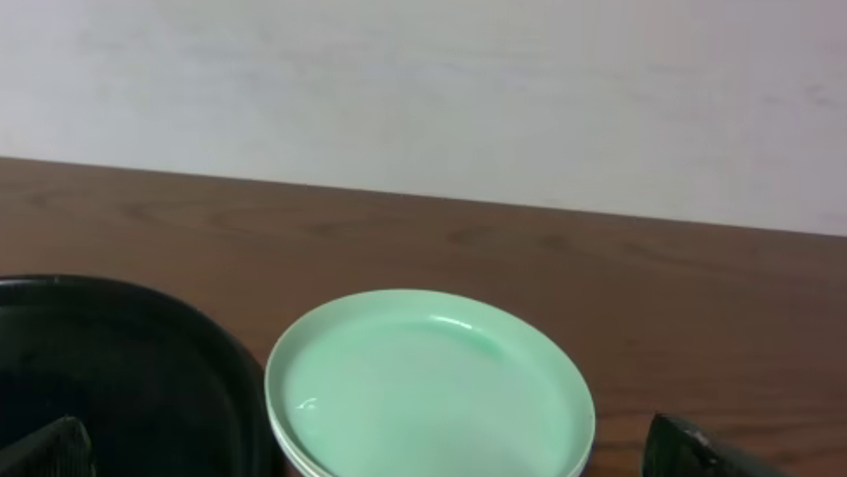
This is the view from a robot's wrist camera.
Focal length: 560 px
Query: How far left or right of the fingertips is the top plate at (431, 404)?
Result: Right 4.3 cm.
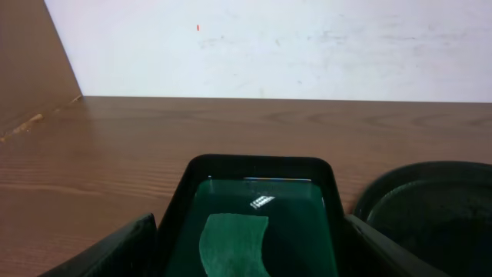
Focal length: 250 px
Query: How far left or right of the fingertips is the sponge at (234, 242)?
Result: Left 1.2 cm.
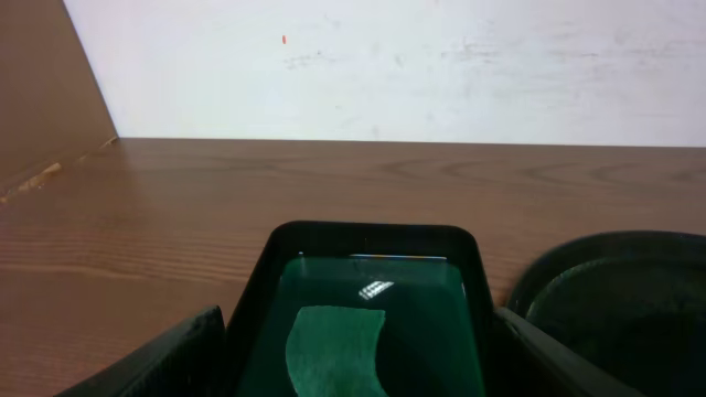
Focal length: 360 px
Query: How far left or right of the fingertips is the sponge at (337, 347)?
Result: Left 1.2 cm.
